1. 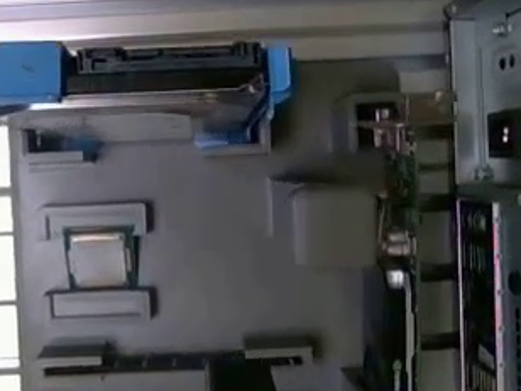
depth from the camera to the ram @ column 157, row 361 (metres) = 0.359
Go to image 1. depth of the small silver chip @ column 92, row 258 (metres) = 0.352
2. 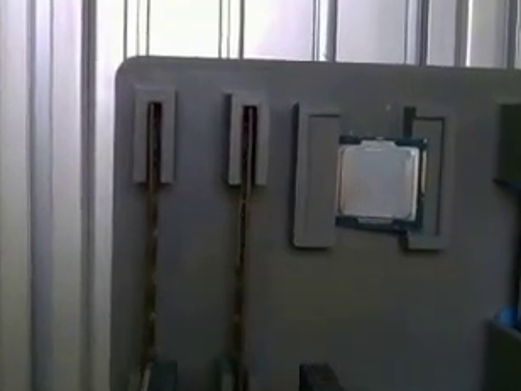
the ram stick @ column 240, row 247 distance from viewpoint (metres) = 0.275
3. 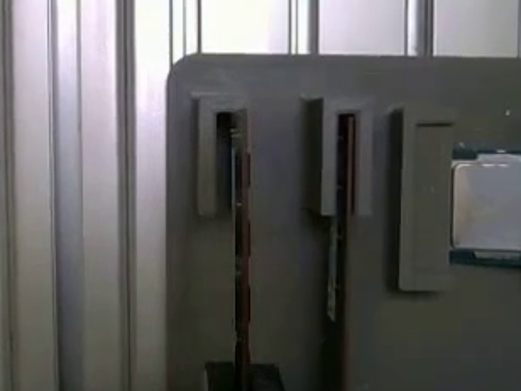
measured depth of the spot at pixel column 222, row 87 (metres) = 0.212
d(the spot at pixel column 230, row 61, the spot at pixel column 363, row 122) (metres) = 0.047
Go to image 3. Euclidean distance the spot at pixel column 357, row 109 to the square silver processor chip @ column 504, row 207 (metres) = 0.061
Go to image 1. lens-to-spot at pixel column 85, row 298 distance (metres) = 0.352
